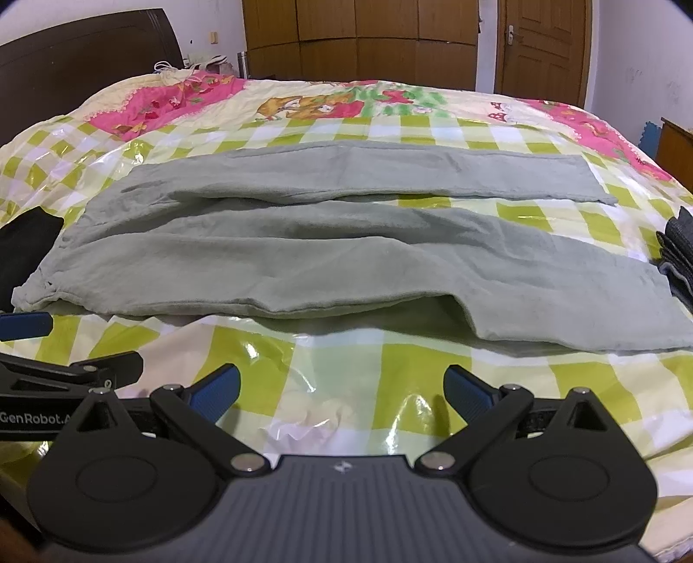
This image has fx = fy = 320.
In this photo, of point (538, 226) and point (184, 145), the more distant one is point (184, 145).
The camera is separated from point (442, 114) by 0.58 meters.
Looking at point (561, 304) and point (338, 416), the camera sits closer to point (338, 416).
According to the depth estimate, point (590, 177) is 0.37 meters from the camera.
